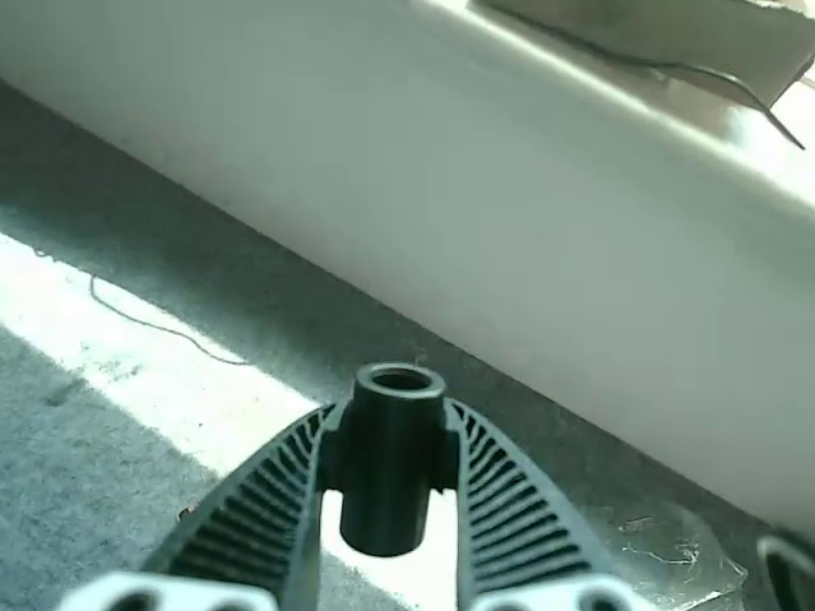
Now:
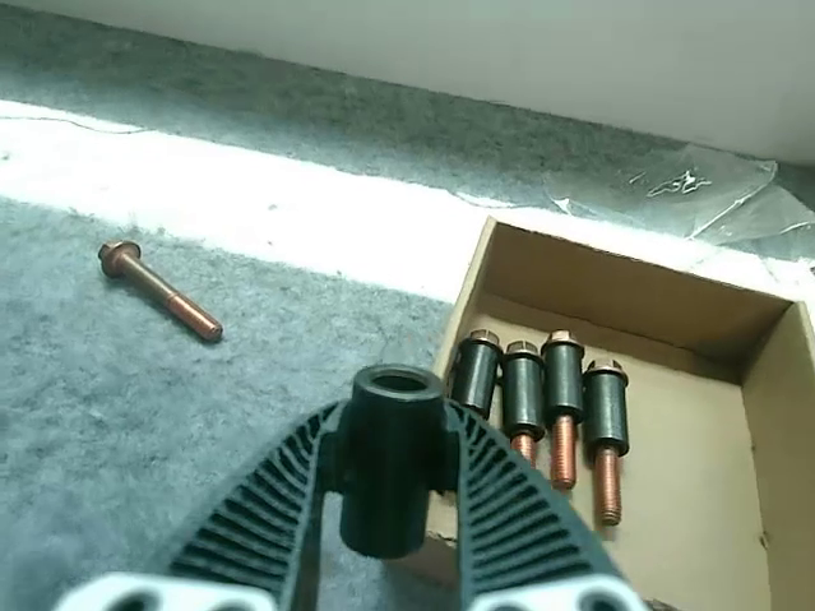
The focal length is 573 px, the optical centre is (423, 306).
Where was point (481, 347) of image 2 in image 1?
out of view
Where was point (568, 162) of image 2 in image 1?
[579, 484]
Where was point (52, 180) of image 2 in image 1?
[163, 406]
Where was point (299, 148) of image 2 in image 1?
hidden
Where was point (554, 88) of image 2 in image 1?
[589, 403]
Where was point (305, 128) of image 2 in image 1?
hidden
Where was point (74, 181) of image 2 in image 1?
[179, 412]
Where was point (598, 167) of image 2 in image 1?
[605, 495]
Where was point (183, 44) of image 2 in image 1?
[300, 263]
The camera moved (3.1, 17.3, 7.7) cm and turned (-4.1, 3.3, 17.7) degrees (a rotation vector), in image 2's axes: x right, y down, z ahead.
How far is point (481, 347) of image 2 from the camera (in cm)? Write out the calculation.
Match in image 1: out of view, so can't triangulate
Depth: about 26.8 cm
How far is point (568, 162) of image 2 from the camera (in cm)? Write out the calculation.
Match in image 1: (579, 484)
Lens distortion: small
Without the rotation = (579, 484) rotated by (4.1, -3.3, -17.7) degrees = (581, 389)
Disparity in y = 389 - 162 = 227 px
Pixels from centre = 389 - 306 = 83 px
Depth = (focal length * move down - pixels from centre * move ahead) / disparity = (573 * 17.3 - 83 * 7.7) / 227 = (9912.9 - 639.1) / 227 = 9273.8 / 227 = 40.9 cm
